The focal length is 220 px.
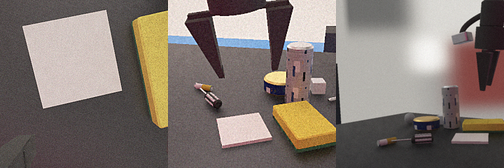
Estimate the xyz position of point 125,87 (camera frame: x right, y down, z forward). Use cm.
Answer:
(4.6, 0.3, 24.7)

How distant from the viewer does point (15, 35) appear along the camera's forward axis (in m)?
0.235

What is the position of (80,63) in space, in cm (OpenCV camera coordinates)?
(-0.3, -2.2, 23.5)

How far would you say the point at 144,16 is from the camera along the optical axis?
0.212 metres

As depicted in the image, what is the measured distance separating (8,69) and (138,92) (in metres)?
0.142

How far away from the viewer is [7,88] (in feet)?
0.792

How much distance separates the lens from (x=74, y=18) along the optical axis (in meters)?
0.230

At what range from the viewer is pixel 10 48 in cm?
23.6

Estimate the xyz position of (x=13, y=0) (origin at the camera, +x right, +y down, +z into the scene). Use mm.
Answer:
(-70, -84, 231)

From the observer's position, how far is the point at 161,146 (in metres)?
0.257

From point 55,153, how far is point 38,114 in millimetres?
48

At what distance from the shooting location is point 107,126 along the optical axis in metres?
0.251

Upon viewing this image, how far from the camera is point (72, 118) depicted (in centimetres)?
24.8

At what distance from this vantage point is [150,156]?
10.17 inches
